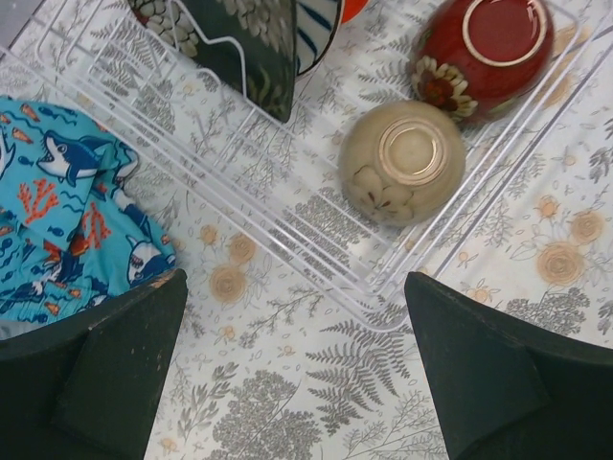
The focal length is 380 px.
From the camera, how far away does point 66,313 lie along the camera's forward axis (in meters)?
0.357

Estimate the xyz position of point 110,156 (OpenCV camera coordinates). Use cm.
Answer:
(-18.8, -7.6, 37.2)

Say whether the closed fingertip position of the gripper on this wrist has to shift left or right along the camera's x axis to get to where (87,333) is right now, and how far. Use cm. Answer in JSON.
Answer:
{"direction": "left", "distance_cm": 4.6}

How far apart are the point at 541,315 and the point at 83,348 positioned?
0.396 meters

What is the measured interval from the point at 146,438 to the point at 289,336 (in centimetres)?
28.4

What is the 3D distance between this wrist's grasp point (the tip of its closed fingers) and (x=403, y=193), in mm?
175

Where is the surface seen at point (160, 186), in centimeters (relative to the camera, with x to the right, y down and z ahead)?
(-14.9, -5.1, 40.4)

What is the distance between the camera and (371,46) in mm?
370

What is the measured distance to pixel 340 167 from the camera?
0.336m

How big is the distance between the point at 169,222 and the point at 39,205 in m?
0.119

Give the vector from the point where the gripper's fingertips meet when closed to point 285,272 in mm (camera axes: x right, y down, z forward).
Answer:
(-12, 22, 239)

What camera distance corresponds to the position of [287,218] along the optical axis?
0.387 metres

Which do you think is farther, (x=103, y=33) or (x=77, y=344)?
(x=103, y=33)

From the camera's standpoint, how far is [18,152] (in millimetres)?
360

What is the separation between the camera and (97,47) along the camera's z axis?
16.14 inches

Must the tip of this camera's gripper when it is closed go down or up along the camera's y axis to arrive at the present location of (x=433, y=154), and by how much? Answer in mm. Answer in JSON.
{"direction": "up", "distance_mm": 79}

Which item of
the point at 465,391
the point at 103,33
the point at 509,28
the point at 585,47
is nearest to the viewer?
the point at 465,391

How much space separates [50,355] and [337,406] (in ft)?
1.185

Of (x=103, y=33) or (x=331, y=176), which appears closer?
(x=331, y=176)

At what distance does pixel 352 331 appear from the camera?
1.248 ft

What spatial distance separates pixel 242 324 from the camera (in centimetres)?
39.5

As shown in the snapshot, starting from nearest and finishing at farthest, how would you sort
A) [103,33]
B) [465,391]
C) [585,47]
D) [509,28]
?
[465,391], [509,28], [585,47], [103,33]

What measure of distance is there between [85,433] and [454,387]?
0.093m

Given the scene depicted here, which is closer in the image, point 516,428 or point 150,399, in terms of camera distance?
point 516,428

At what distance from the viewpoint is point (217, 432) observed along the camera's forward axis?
403mm

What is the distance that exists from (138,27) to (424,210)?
357 mm

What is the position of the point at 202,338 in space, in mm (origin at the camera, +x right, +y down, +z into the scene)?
(-103, 113, 402)
